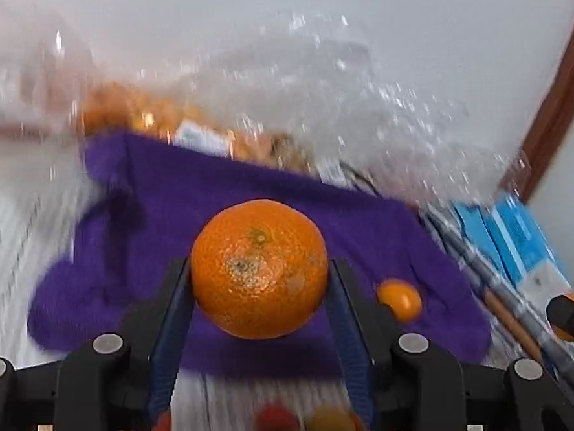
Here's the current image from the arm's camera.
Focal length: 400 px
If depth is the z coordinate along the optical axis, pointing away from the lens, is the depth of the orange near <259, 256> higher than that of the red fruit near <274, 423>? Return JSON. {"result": "no"}
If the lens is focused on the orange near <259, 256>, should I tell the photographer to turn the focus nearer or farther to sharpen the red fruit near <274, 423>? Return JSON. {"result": "farther"}
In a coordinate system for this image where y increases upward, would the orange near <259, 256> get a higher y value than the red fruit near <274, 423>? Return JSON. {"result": "yes"}
